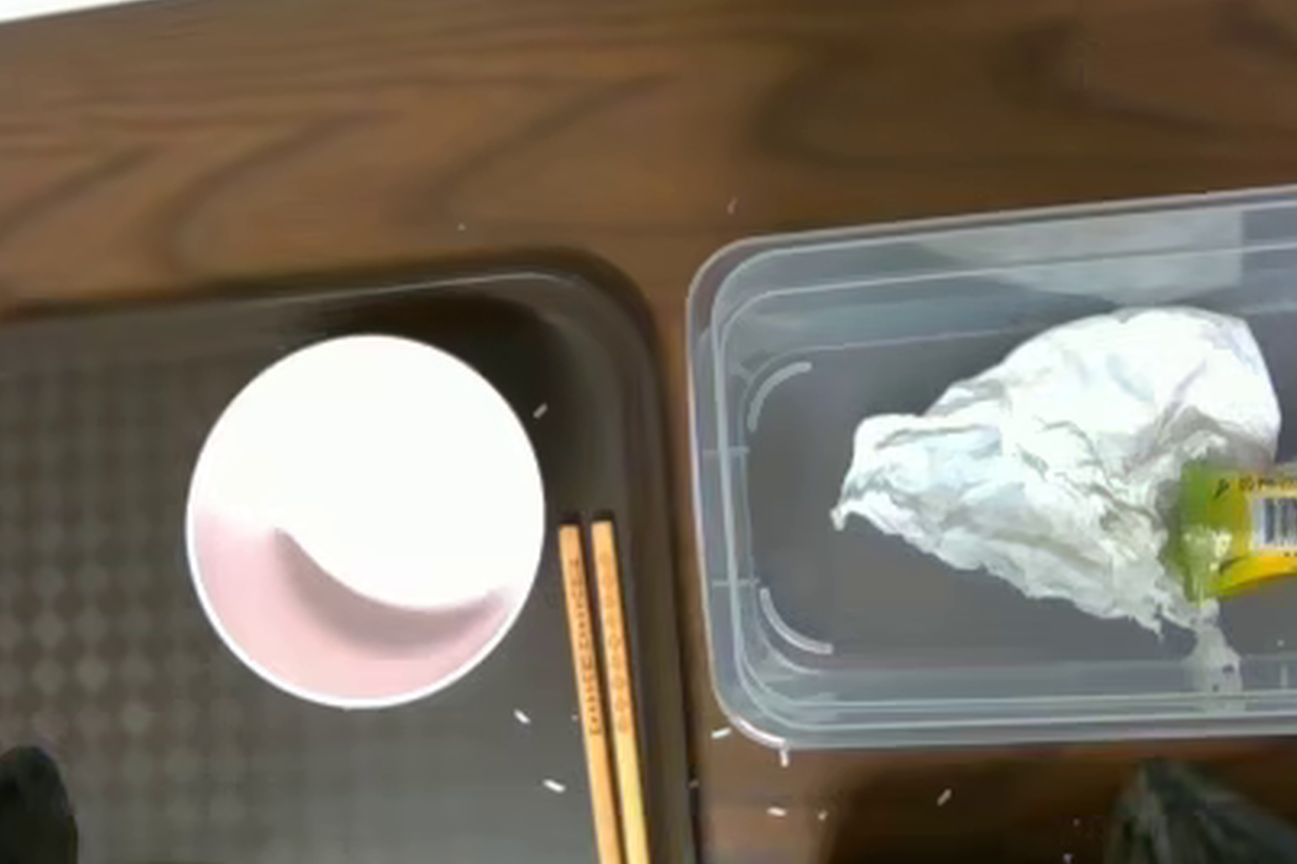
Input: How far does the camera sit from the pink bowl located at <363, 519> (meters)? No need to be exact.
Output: The depth is 0.38 m.
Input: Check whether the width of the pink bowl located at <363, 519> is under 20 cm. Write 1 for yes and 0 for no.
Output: 1
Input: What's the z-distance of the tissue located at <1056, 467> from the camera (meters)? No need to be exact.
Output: The depth is 0.33 m.
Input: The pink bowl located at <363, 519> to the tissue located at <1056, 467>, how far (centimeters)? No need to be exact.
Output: ~24 cm
